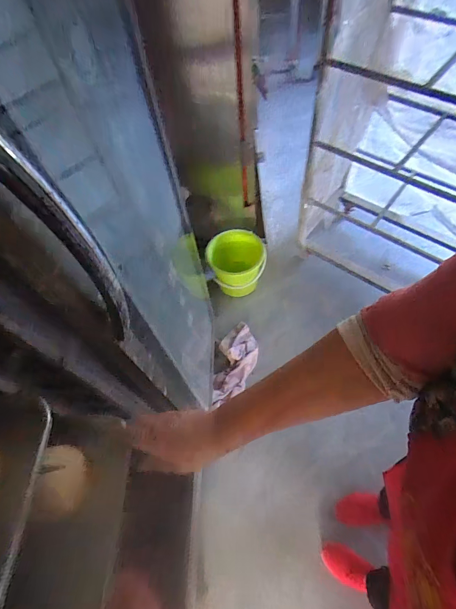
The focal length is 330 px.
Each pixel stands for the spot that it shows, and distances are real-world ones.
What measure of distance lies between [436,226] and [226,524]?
1439 mm

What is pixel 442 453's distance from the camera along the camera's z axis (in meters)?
0.242

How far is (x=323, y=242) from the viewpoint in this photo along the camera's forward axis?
1526 mm

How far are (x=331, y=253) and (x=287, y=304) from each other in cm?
31.4

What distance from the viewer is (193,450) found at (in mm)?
388

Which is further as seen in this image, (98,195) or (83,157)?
(98,195)

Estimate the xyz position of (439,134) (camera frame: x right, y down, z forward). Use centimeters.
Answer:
(73.2, -57.7, 115.5)

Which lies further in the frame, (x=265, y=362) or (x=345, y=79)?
(x=265, y=362)

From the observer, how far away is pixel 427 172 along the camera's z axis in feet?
3.940

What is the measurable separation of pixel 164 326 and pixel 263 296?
47.6 cm

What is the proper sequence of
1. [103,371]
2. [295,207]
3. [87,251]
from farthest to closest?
[295,207], [103,371], [87,251]

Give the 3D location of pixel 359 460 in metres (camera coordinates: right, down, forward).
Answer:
(0.459, 0.545, 1.073)

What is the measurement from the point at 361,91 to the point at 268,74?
1.246 metres

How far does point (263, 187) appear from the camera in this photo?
1741 millimetres

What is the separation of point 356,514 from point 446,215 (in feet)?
4.018

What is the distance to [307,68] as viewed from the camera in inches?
96.01

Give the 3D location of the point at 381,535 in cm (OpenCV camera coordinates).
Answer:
(47.1, 70.8, 92.4)

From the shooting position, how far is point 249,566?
0.939 meters

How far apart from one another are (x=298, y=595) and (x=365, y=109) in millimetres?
1593

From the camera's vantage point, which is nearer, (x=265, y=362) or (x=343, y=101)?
(x=343, y=101)

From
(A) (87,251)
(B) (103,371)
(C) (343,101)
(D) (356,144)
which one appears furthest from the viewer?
(D) (356,144)

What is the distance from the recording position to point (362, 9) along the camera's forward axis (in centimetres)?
96.7

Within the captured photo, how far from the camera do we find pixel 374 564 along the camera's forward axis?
879mm
